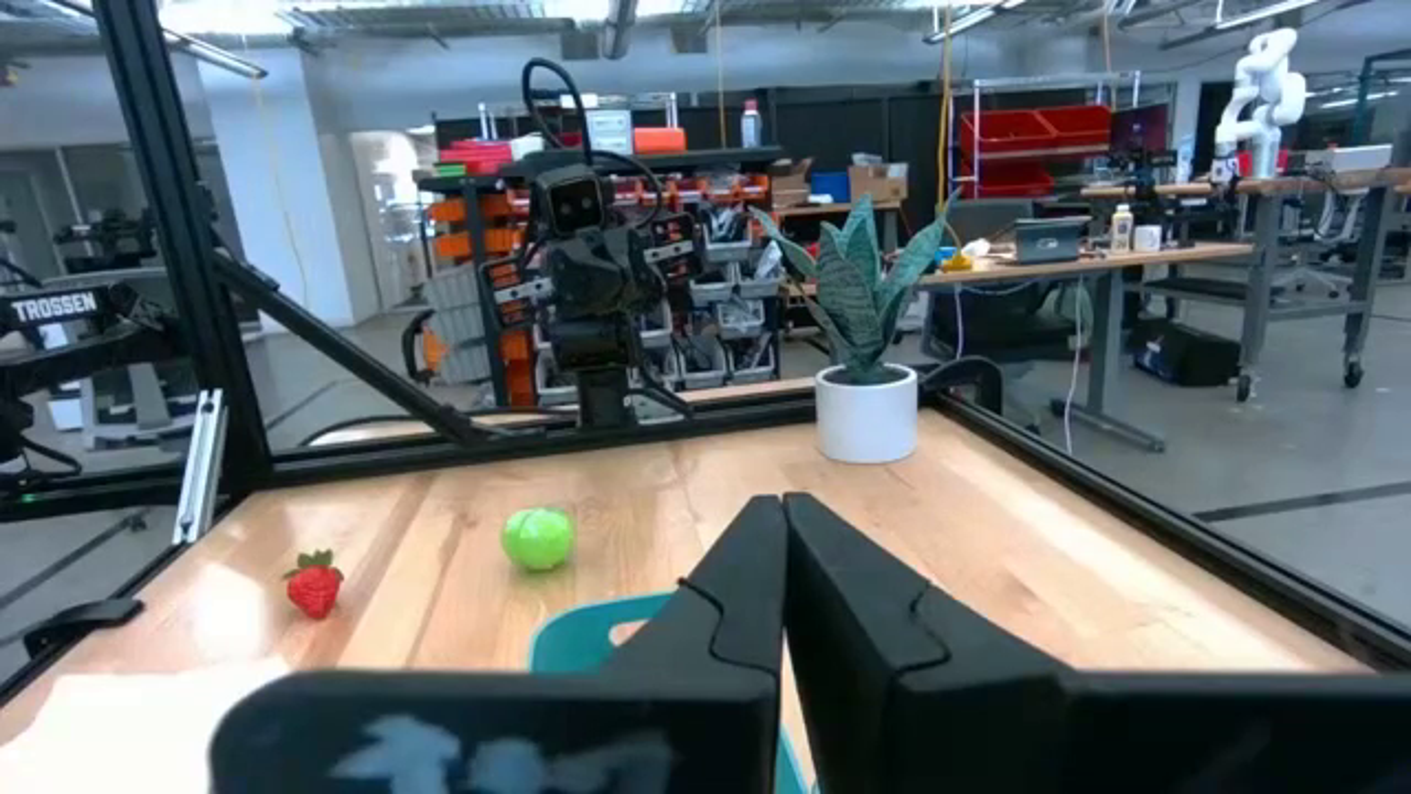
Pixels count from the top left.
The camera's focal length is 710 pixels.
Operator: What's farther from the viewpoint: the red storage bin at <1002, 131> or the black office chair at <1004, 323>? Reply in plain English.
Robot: Probably the red storage bin.
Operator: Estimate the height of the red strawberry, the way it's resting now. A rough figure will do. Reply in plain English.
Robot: It's 3 centimetres tall.
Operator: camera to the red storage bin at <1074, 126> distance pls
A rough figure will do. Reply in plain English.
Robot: Depth: 455 centimetres.
